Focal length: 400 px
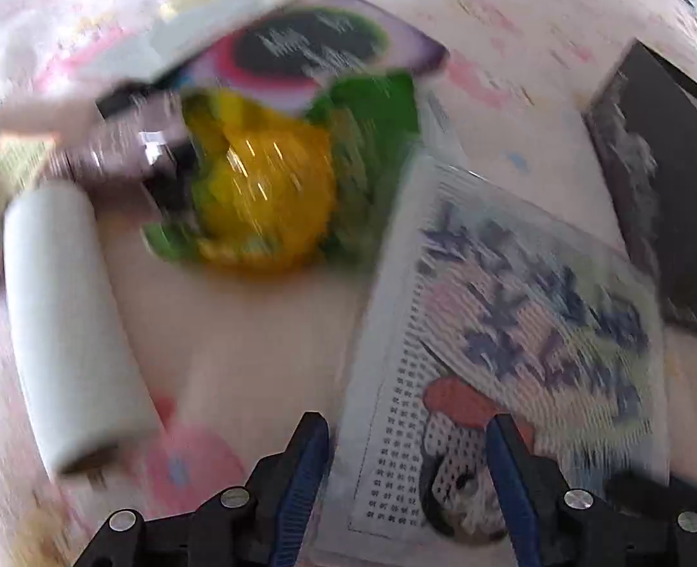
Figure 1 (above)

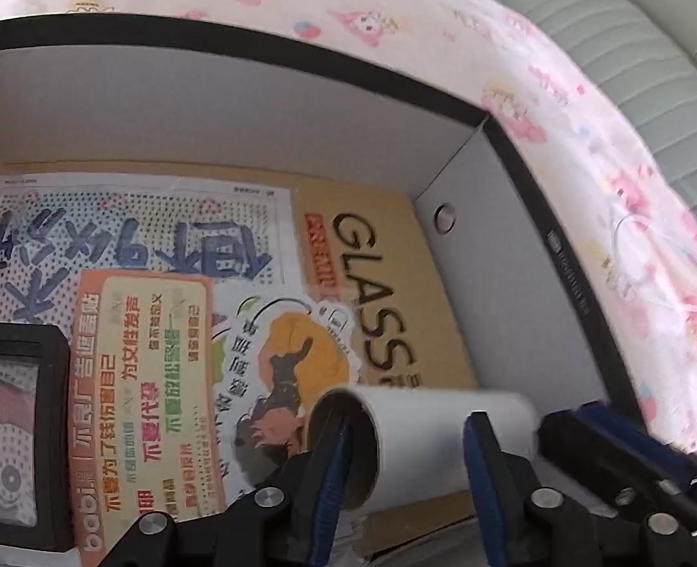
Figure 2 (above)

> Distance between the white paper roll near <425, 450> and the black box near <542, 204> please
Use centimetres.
15.1
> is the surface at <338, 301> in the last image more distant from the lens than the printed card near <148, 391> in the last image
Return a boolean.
True
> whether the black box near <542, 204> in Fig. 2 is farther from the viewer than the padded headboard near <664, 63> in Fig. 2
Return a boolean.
False
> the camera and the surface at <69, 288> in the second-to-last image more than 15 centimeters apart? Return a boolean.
False
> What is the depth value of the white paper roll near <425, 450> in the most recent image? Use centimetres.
10.9
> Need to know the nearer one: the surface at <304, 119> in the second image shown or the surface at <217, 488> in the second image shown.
surface at <217, 488> in the second image shown
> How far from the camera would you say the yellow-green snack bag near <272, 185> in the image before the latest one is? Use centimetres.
13.3
